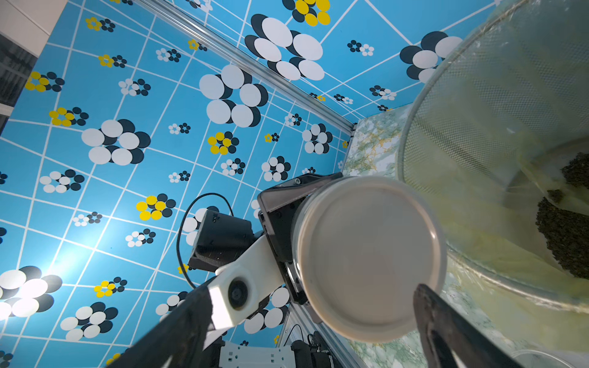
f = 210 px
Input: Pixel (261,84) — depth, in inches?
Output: 31.4 in
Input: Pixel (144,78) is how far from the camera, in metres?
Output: 0.643 m
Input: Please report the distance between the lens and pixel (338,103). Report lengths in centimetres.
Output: 82.5 cm
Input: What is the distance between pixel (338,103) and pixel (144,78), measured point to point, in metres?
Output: 0.664 m
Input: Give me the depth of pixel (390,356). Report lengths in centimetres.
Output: 45.9 cm
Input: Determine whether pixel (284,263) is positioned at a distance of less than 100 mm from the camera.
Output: no
